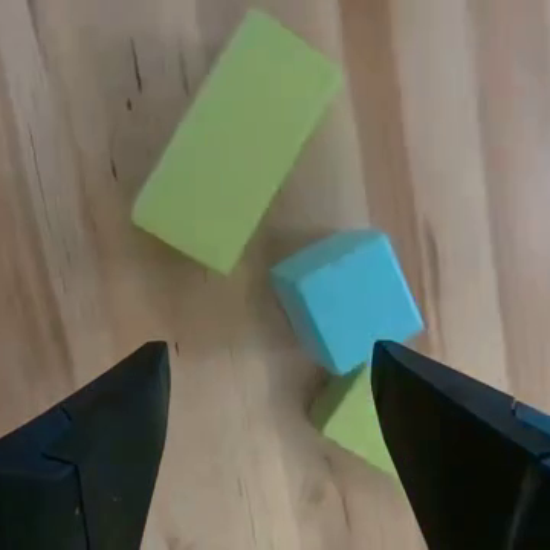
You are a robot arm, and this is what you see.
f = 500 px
Which sideways direction is away from the light-blue cube at (x=346, y=300) for the gripper, left or right?
[a] right [b] left
[b]
Down or up in the picture: which way must the light-blue cube at (x=346, y=300) go to end up at the long green block at (x=236, y=141)?
[a] down [b] up
[b]
From the camera's view, to reach the long green block at (x=236, y=141), which way must the light-blue cube at (x=346, y=300) travel horizontally?
[a] right [b] left
[b]
